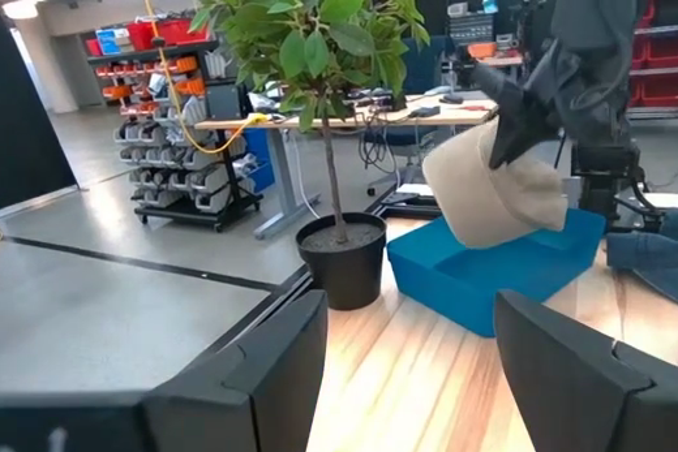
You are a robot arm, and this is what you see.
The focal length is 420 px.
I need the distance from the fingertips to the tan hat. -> Approx. 39.3 centimeters
